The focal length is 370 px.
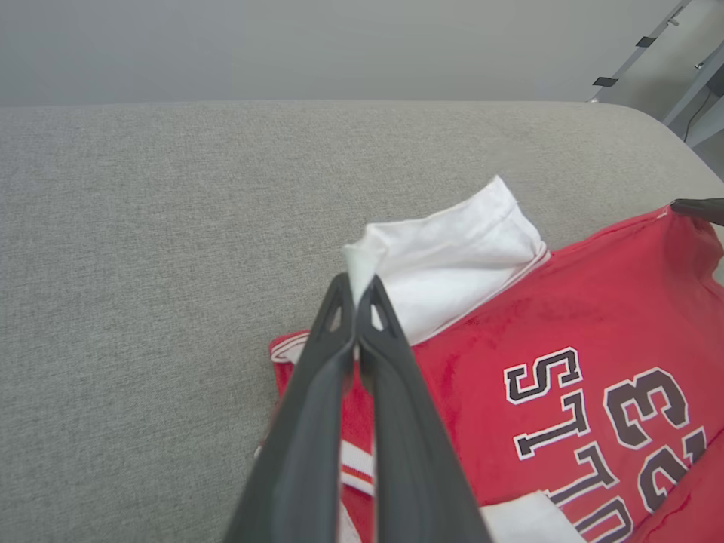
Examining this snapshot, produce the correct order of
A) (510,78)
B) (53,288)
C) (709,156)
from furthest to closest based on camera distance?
(709,156)
(510,78)
(53,288)

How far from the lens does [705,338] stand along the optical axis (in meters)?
0.321

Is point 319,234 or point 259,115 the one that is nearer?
point 319,234

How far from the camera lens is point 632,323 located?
299 millimetres

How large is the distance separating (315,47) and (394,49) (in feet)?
0.409

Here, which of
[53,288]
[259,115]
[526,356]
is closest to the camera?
[53,288]

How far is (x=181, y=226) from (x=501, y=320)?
22.6 centimetres

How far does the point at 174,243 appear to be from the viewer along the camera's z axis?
0.224 m

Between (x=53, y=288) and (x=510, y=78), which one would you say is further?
(x=510, y=78)

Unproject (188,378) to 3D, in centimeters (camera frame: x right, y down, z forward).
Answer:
(-9.2, 5.6, 19.0)

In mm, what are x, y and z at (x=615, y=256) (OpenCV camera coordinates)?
(222, -14, 329)

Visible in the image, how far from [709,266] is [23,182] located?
581 mm

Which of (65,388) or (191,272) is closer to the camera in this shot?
(65,388)

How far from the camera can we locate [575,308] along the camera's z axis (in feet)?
0.943

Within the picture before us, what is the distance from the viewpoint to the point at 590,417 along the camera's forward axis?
0.250m

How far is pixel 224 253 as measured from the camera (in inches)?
9.05

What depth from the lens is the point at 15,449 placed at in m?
0.155

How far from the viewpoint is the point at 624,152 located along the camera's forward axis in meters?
0.457

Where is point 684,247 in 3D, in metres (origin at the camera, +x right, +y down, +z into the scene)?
(0.311, -0.023, 0.359)

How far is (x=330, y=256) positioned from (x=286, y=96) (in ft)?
1.346

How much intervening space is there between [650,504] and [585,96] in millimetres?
818

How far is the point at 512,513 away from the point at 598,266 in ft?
0.706

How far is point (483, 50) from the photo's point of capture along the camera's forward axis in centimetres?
60.2
